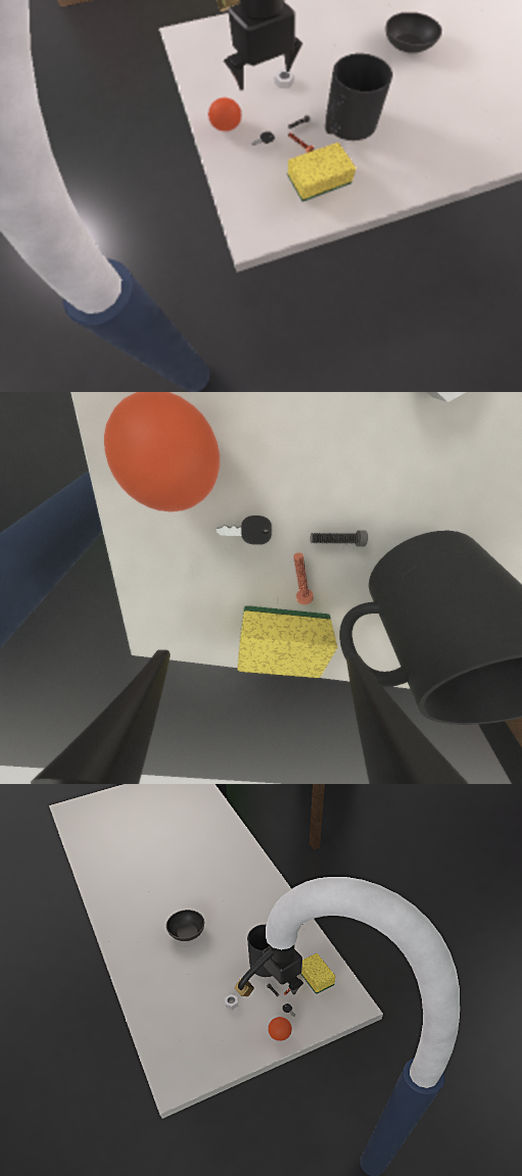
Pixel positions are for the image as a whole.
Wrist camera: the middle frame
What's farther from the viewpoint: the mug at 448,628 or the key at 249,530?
The key.
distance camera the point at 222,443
About 6.3 in.
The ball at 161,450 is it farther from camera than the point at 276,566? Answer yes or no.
No.
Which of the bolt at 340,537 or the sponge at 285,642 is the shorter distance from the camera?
The bolt.
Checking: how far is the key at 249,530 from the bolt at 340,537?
About 2.7 in.
